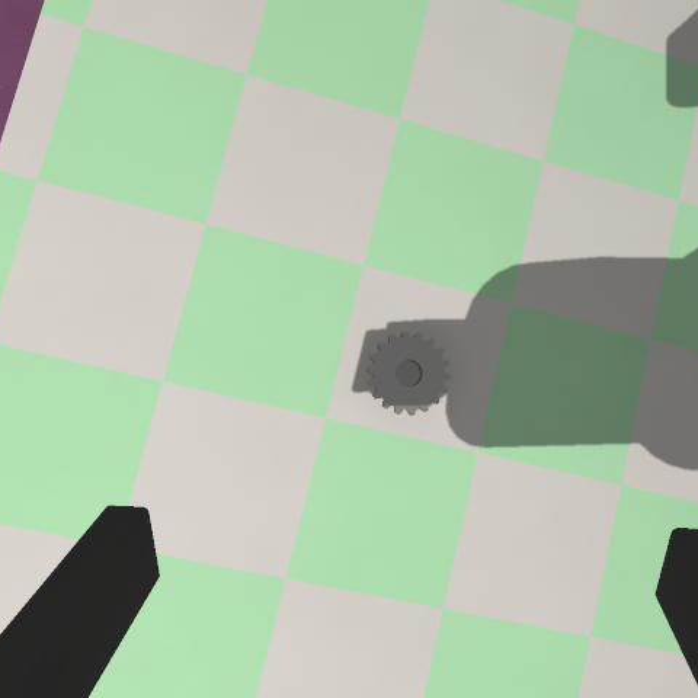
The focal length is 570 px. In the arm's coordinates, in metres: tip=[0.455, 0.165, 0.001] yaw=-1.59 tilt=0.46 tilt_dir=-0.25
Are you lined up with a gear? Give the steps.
Gear: at (426, 368)
Going straight down, the gripper lands at: (387, 480)
Error right in the picture ≈ 0.011 m
Error up in the picture ≈ 0.040 m
Picture right, in the arm's axes = (cos(yaw), sin(yaw)) = (cos(-1.59), sin(-1.59)) = (-0.019, -1.000)
Picture up, in the arm's axes = (-sin(yaw), cos(yaw)) = (1.000, -0.019)
Move = error right × picture right + error up × picture up = 0.011 × (-0.019, -1.000) + 0.040 × (1.000, -0.019) = (0.040, -0.012) m
Goal = tip + move = (0.455, 0.165) + (0.040, -0.012) = (0.495, 0.153) m
Length of the move = √(0.040² + (-0.012)²) = 0.042 m
Lined up (within 0.02 m)? 0.042 ≥ 0.02, so no
